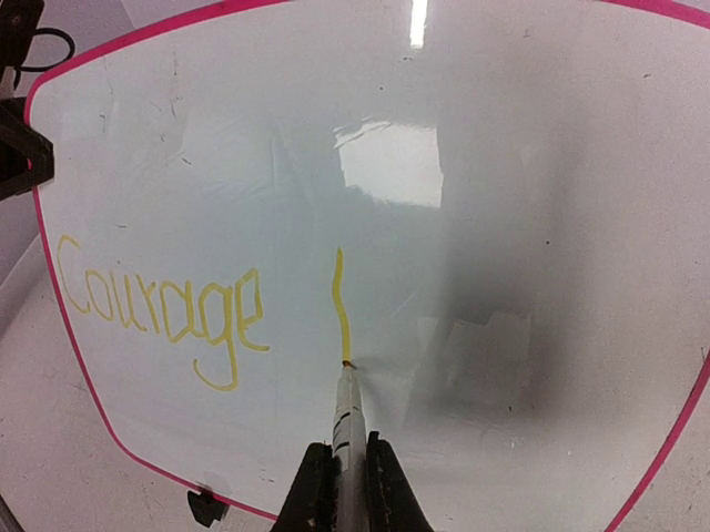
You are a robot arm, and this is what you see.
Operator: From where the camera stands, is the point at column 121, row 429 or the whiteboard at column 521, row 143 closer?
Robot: the whiteboard at column 521, row 143
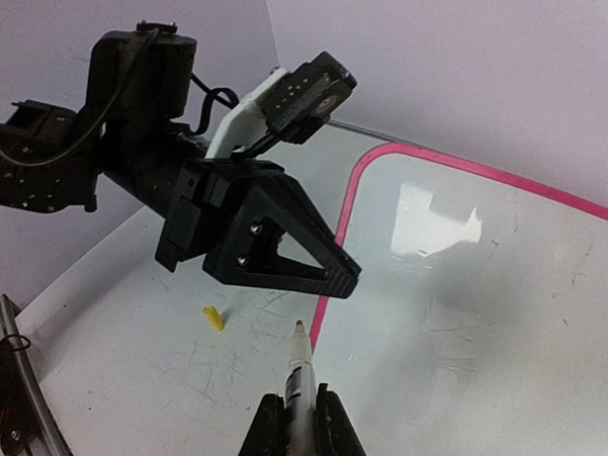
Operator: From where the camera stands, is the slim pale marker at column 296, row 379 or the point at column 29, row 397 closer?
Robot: the slim pale marker at column 296, row 379
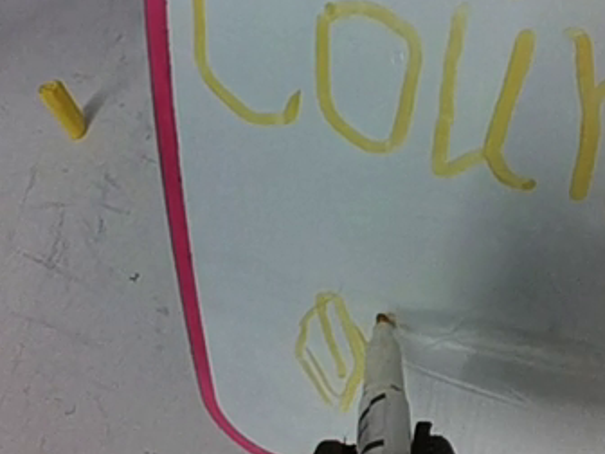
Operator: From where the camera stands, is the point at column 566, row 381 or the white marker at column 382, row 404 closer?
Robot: the white marker at column 382, row 404
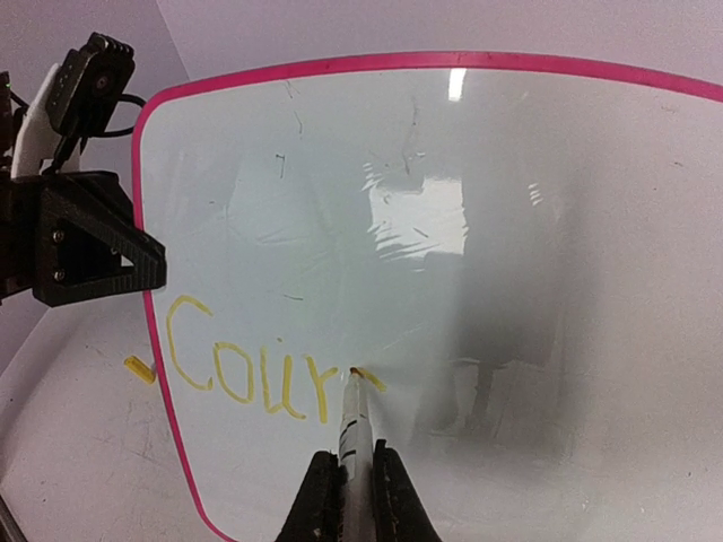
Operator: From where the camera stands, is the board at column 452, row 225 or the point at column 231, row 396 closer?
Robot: the board at column 452, row 225
